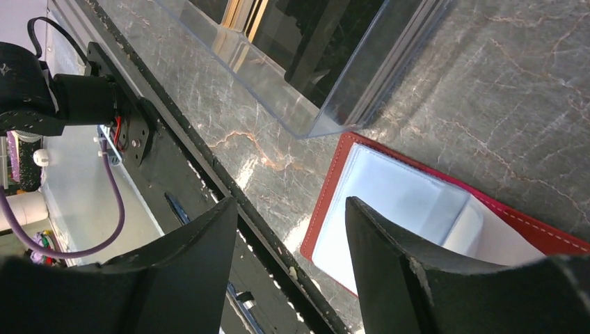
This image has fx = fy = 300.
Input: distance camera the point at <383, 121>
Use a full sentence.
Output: The point at <383, 121> sits 18.6 centimetres from the camera.
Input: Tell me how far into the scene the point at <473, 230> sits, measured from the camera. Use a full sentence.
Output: The camera's distance to the point at <473, 230> comes out to 15.4 centimetres.
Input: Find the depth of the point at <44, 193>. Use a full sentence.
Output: The camera is separated from the point at <44, 193> by 76.3 centimetres.
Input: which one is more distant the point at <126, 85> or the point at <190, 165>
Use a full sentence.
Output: Out of the point at <126, 85> and the point at <190, 165>, the one further from the camera is the point at <126, 85>.
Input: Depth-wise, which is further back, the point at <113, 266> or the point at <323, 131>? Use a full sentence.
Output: Of the point at <113, 266> and the point at <323, 131>, the more remote from the camera is the point at <323, 131>.
